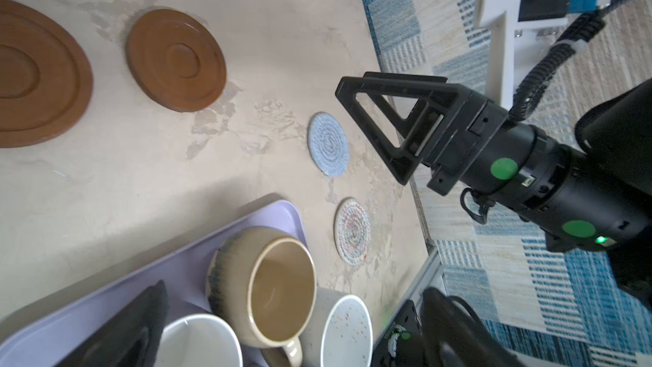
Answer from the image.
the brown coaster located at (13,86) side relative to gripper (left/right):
left
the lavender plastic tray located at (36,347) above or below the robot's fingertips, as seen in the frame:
below
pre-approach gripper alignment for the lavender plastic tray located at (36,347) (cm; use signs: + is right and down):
-18.4, 11.6
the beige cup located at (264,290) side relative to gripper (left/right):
left
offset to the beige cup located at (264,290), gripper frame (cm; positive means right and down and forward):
-2.9, 17.4, 13.6
